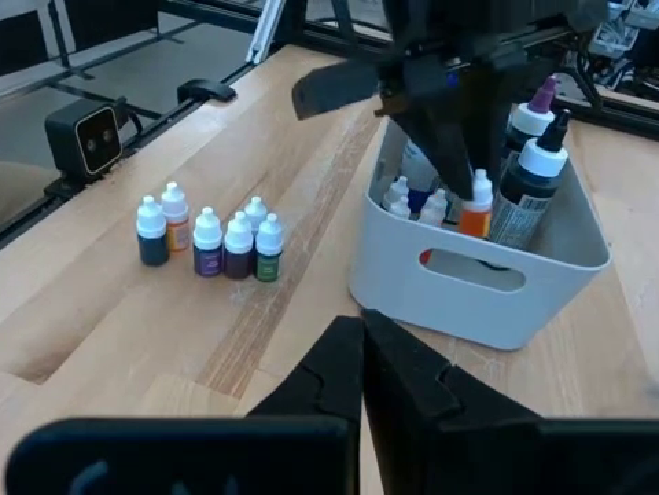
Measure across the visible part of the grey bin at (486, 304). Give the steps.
Actual size ~ 12.4 cm
Edge pixels: (363, 216), (599, 271)
Size in the image = sqrt((599 - 363)**2 + (271 - 216)**2) = 242 px
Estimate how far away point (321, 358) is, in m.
0.08
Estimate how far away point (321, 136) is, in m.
0.46
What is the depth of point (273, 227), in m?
0.28
